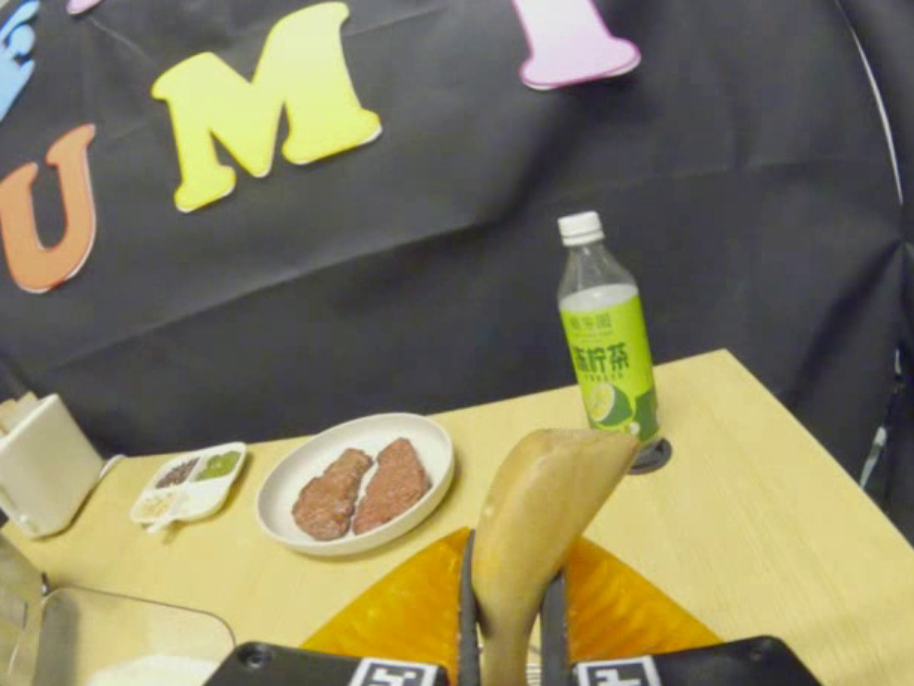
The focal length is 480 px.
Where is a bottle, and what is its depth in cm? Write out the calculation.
Location: (607, 337)
Opposite edges: (567, 341), (645, 321)
Apparent span = √((645 − 567)² + (341 − 321)²) = 81 px
Real span ≈ 6.2 cm
Distance from the camera = focal length × real span / apparent span = 480 × 6.2 / 81 = 36.7 cm
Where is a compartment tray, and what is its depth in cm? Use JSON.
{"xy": [190, 483], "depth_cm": 48.4}
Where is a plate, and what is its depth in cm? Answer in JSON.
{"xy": [358, 483], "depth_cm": 43.5}
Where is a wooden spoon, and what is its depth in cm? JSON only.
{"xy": [537, 513], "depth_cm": 10.3}
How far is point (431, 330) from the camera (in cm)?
69.5
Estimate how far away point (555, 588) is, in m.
0.102
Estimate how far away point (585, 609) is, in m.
0.095
